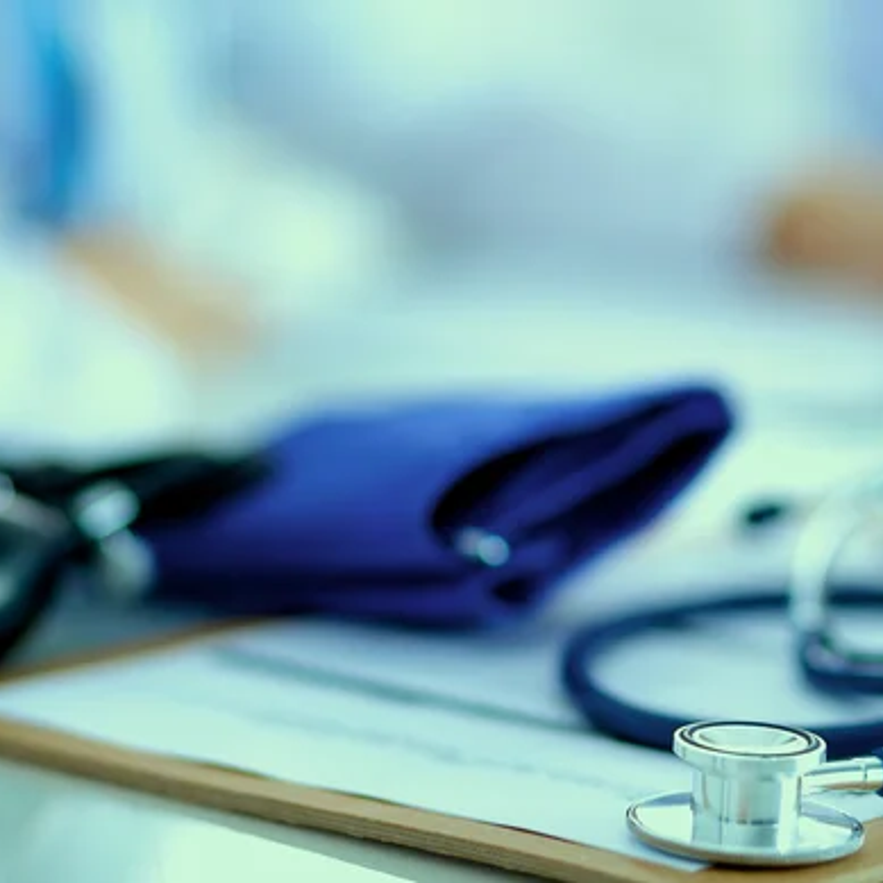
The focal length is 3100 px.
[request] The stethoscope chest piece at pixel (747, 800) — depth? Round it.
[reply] About 61 centimetres
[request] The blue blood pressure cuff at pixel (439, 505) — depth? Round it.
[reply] About 85 centimetres
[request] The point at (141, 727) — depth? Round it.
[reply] About 72 centimetres
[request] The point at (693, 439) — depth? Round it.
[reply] About 84 centimetres
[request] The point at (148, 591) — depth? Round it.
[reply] About 89 centimetres
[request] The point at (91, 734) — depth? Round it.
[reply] About 72 centimetres
